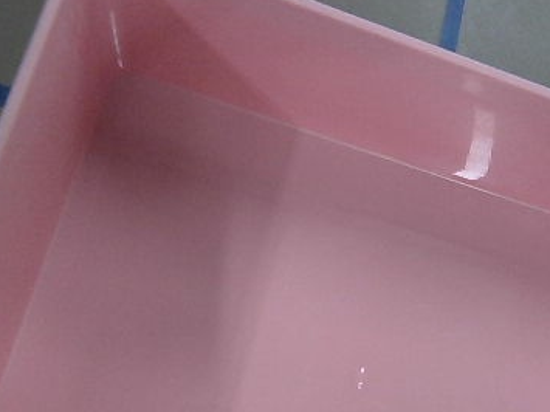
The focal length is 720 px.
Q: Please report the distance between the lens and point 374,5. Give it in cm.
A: Looks like 38.5cm.
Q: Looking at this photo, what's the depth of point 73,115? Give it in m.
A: Somewhere near 0.300m.
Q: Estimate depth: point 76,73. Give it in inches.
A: Close to 11.4in.
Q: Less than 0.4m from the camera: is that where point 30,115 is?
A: Yes.
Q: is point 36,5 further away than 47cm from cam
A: No.
